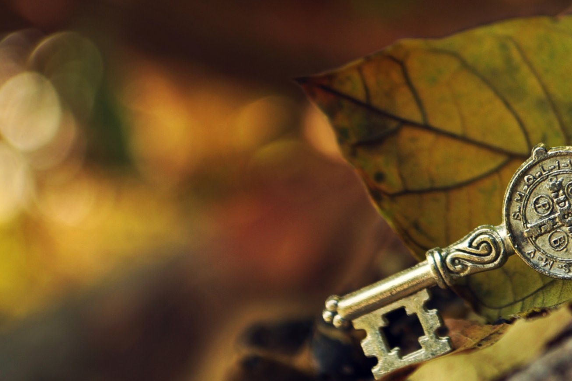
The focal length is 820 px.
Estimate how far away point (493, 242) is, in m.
0.098
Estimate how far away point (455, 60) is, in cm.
10.8
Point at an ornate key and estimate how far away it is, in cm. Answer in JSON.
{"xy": [535, 227], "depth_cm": 9.7}
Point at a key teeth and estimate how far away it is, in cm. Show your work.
Location: (393, 354)
Edges: (362, 348), (442, 323)
Size in the image = sqrt((442 - 362)**2 + (348 - 323)**2) = 84 px
True size ~ 1.0 cm
Distance from the camera = focal length * true size / size in the image = 820 * 1.0 / 84 = 9.8 cm
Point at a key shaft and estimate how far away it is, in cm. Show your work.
Location: (424, 275)
Edges: (324, 318), (508, 239)
Size in the image = sqrt((508 - 324)**2 + (318 - 239)**2) = 200 px
True size ~ 2.4 cm
Distance from the camera = focal length * true size / size in the image = 820 * 2.4 / 200 = 9.8 cm
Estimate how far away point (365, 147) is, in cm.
10.5
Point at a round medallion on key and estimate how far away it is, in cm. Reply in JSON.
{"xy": [566, 214], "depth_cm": 9.6}
